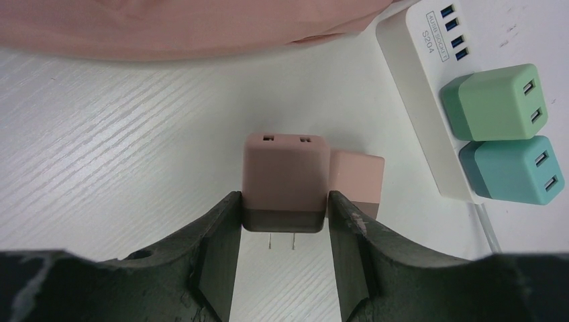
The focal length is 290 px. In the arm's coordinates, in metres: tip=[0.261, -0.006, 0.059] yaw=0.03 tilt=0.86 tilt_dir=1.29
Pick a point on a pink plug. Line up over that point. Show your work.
Pink plug: pixel (284, 174)
Where the gripper would land: (285, 198)
Gap right in the picture ~ -0.005 m
Gap up in the picture ~ 0.013 m
Picture right, in the arm's axes = (cos(yaw), sin(yaw)) = (cos(0.03), sin(0.03)) = (1.000, 0.030)
Picture up, in the arm's axes = (-sin(yaw), cos(yaw)) = (-0.030, 1.000)
Move = gap right * picture right + gap up * picture up = -0.005 * (1.000, 0.030) + 0.013 * (-0.030, 1.000) = (-0.005, 0.013) m
Target = tip + move = (0.261, -0.006) + (-0.005, 0.013) = (0.256, 0.007) m
Distance to move = sqrt((-0.005)**2 + 0.013**2) = 0.014 m
Already lined up (within 0.02 m)? 0.014 < 0.02, so yes
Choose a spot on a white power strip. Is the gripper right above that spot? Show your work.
White power strip: pixel (419, 100)
Where the gripper would land: (285, 198)
Gap right in the picture ~ 0.115 m
Gap up in the picture ~ 0.058 m
Picture right, in the arm's axes = (cos(yaw), sin(yaw)) = (cos(0.03), sin(0.03)) = (1.000, 0.030)
Picture up, in the arm's axes = (-sin(yaw), cos(yaw)) = (-0.030, 1.000)
Move = gap right * picture right + gap up * picture up = 0.115 * (1.000, 0.030) + 0.058 * (-0.030, 1.000) = (0.113, 0.061) m
Target = tip + move = (0.261, -0.006) + (0.113, 0.061) = (0.374, 0.055) m
Distance to move = sqrt(0.113**2 + 0.061**2) = 0.128 m
Lined up (within 0.02 m)? 0.128 >= 0.02, so no
